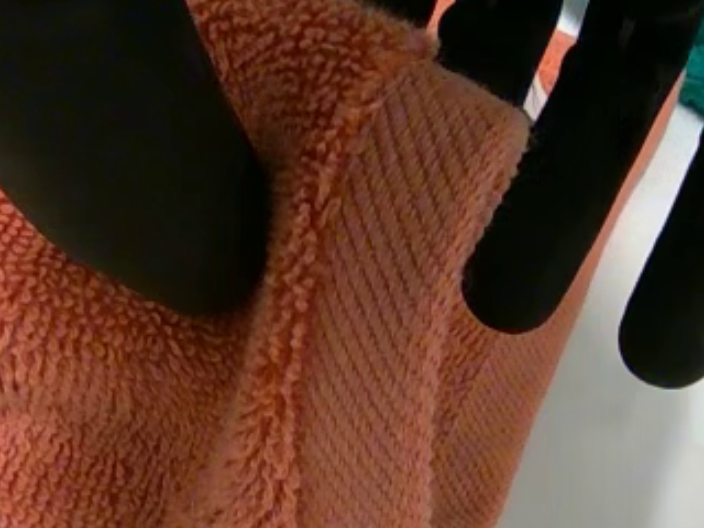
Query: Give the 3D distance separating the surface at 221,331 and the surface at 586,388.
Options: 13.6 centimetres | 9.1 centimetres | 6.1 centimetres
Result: 9.1 centimetres
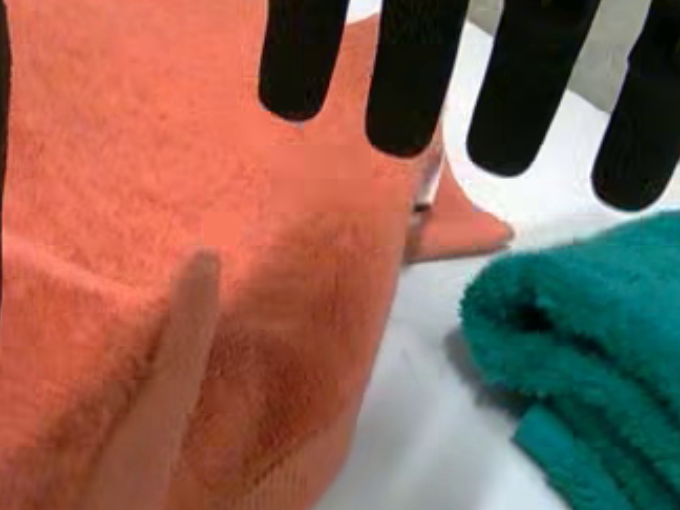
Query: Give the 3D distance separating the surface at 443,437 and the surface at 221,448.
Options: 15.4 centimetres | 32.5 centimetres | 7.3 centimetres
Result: 7.3 centimetres
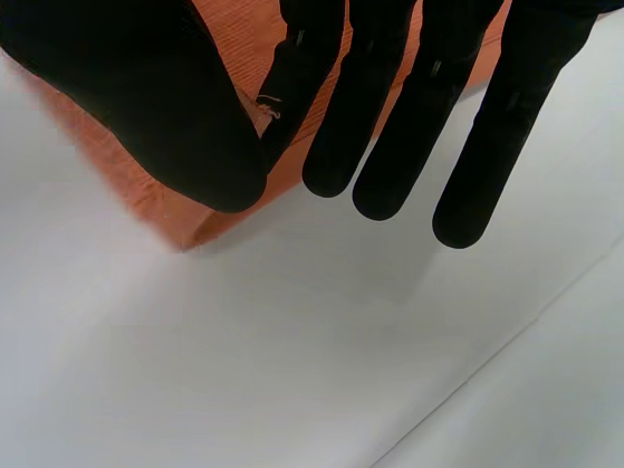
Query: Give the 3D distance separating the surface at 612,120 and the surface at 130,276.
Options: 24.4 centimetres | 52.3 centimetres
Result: 24.4 centimetres
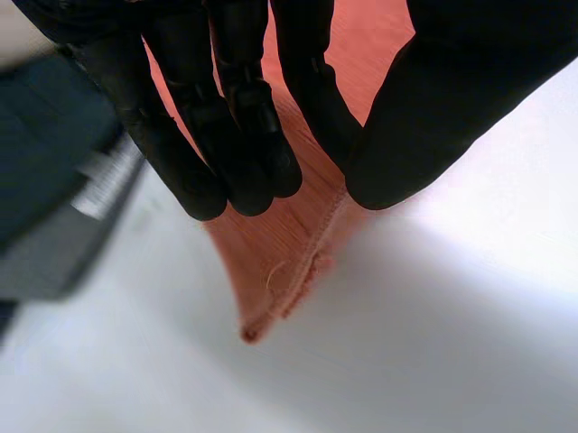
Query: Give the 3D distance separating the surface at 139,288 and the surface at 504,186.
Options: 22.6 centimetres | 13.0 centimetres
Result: 22.6 centimetres
